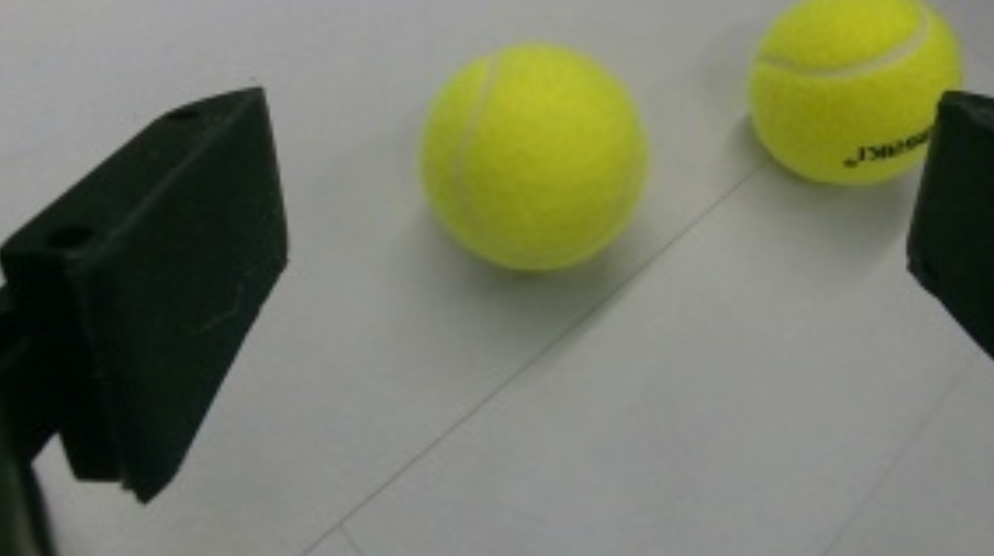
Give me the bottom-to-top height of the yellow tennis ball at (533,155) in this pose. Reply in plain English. Its top is 6.3cm up.
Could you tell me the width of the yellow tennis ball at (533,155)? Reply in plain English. Something like 6.2cm.
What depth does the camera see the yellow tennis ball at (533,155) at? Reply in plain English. 19.6cm.
